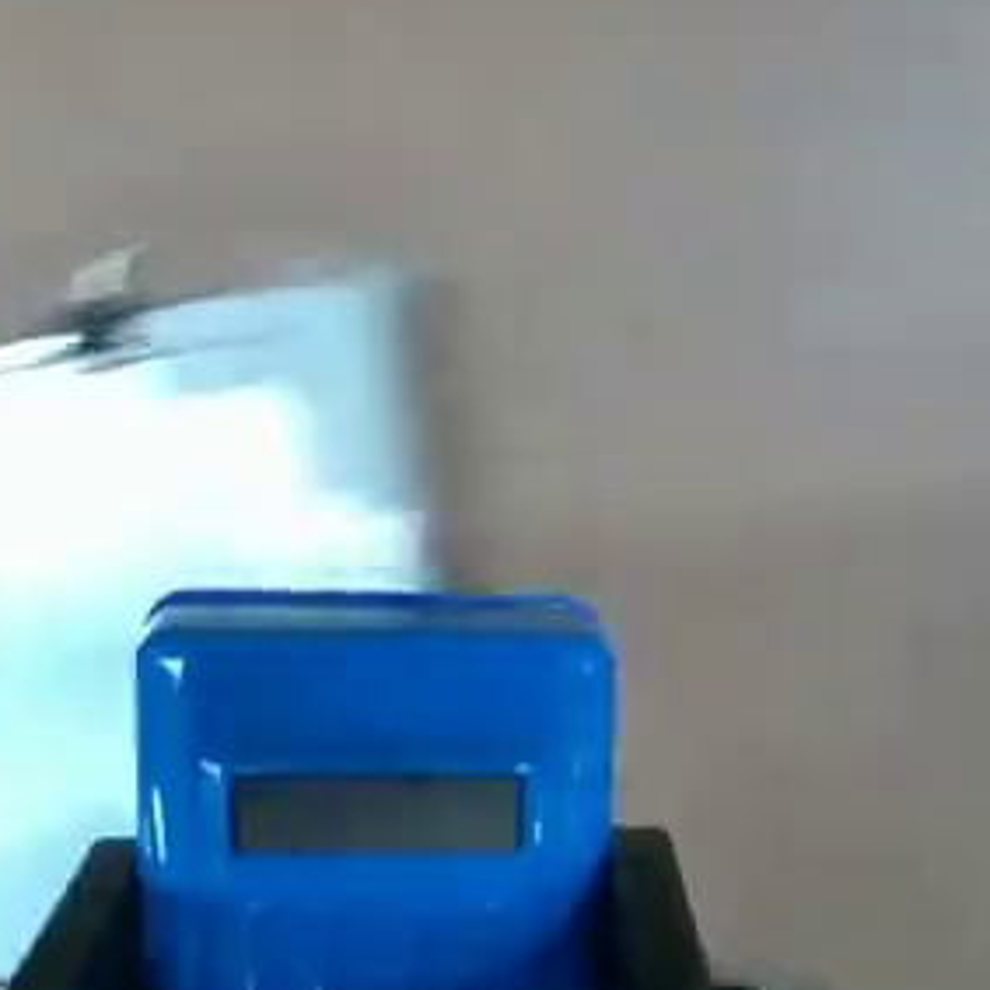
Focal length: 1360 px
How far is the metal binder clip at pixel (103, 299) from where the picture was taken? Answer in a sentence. The depth is 11 inches.
